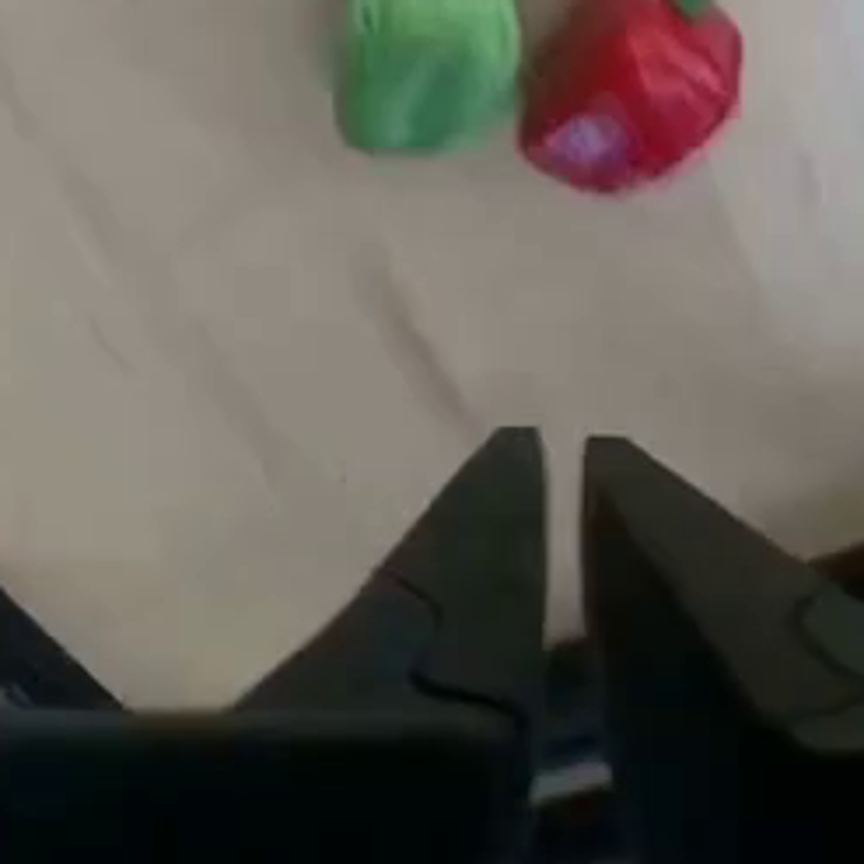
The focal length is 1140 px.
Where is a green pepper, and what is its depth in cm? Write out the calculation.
Location: (432, 68)
Endpoints: (351, 8), (515, 8)
Apparent size = 515 - 351 = 164 px
Actual size: about 2.3 cm
Depth = focal length * actual size / apparent size = 1140 * 2.3 / 164 = 16.0 cm
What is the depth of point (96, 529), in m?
0.254
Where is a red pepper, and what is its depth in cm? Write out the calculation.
Location: (634, 82)
Endpoints: (544, 168), (712, 0)
Apparent size = sqrt((712 - 544)^2 + (168 - 0)^2) = 238 px
Actual size: about 3.5 cm
Depth = focal length * actual size / apparent size = 1140 * 3.5 / 238 = 16.8 cm
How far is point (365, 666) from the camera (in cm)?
6.2
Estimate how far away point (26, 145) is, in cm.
20.1
